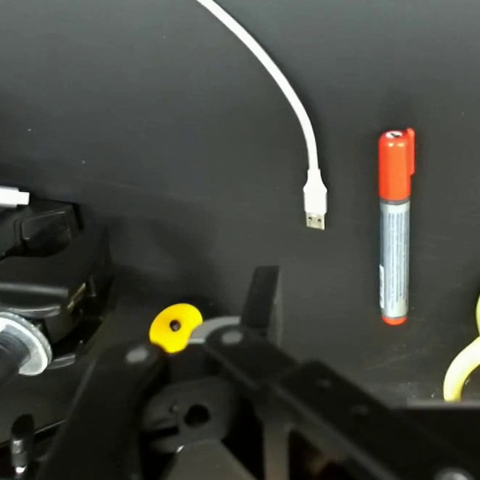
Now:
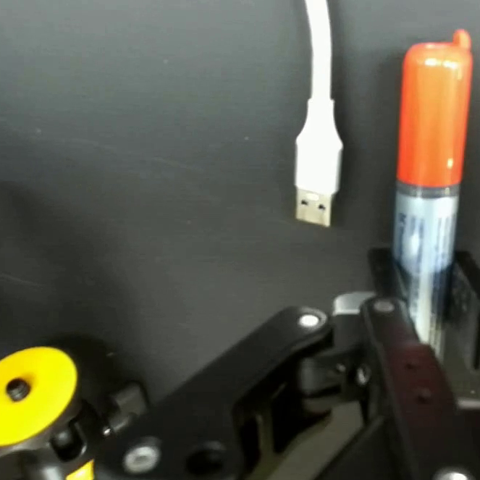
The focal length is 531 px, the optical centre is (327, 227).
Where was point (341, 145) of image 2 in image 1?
[326, 190]
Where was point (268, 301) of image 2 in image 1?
[296, 268]
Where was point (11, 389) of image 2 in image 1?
[172, 325]
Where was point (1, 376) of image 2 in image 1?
[165, 319]
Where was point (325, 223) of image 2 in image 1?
[322, 227]
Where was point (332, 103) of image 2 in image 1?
[319, 170]
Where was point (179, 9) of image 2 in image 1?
[238, 131]
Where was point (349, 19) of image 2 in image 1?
[324, 128]
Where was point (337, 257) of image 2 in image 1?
[331, 242]
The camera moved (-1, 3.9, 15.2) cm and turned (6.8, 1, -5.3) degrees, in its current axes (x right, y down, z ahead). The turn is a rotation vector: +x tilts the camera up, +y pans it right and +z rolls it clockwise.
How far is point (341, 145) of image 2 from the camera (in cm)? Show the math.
Match in image 1: (326, 190)
Lens distortion: small
With the camera's turn undone = (326, 190) rotated by (-6.8, -1, 5.3) degrees = (317, 253)
Parallax in y = 253 - 145 = 108 px
Pixels from centre = 253 - 227 = 26 px
Depth = (focal length × move down - pixels from centre × move ahead) / parallax = (531 × 3.9 - 26 × 15.2) / 108 = (2070.9 - 395.2) / 108 = 1675.7 / 108 = 15.5 cm
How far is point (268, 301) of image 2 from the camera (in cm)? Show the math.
Match in image 1: (296, 268)
Lens distortion: small
With the camera's turn undone = (296, 268) rotated by (-6.8, -1, 5.3) degrees = (279, 329)
Parallax in y = 329 - 301 = 28 px
Pixels from centre = 329 - 227 = 102 px
Depth = (focal length × move down - pixels from centre × move ahead) / parallax = (531 × 3.9 - 102 × 15.2) / 28 = (2070.9 - 1550.4) / 28 = 520.5 / 28 = 18.6 cm
